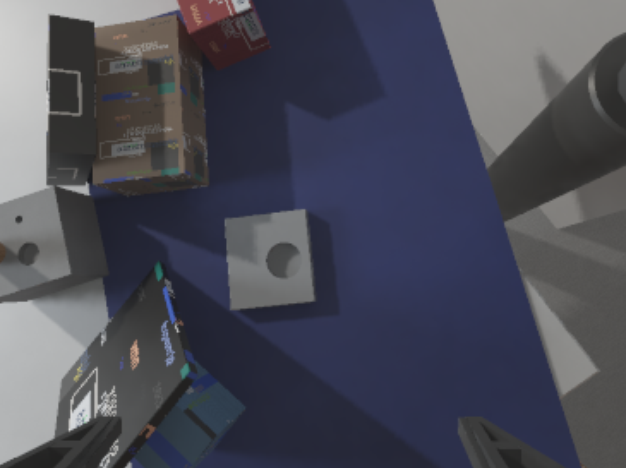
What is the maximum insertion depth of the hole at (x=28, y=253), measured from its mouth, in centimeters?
0.6
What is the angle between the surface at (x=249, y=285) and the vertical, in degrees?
90
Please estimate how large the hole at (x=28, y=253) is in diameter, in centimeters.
1.7
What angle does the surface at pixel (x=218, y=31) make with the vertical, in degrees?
1
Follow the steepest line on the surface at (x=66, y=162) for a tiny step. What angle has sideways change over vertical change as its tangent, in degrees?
0
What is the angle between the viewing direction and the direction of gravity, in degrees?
9
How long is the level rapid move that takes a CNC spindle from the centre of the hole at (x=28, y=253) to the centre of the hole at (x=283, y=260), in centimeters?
18.3
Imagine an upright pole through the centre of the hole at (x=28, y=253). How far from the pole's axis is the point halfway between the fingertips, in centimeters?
23.9
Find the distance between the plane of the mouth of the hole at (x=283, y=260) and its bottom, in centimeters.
1.0
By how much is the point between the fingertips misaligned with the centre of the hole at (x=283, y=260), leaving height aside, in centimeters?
7.1
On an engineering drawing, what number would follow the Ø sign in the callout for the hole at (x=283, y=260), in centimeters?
2.8
